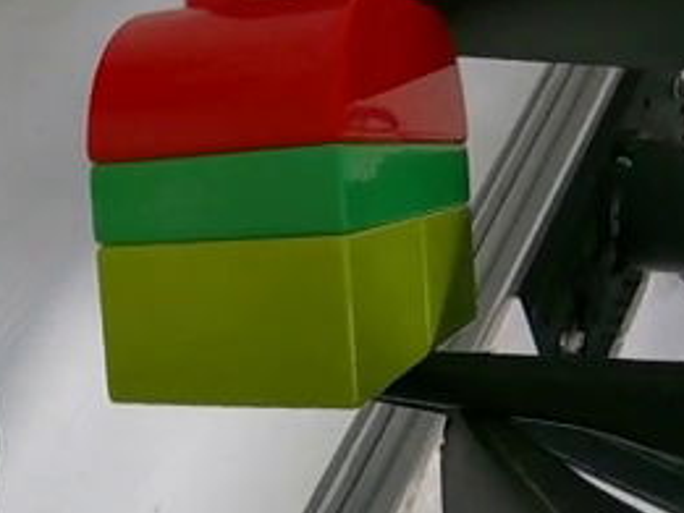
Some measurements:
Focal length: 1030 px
camera-to-spot at column 263, row 155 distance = 11cm
which nearer the spot at column 535, row 396 vs the spot at column 17, row 506 = the spot at column 535, row 396
the spot at column 488, row 229 z-depth = 43cm
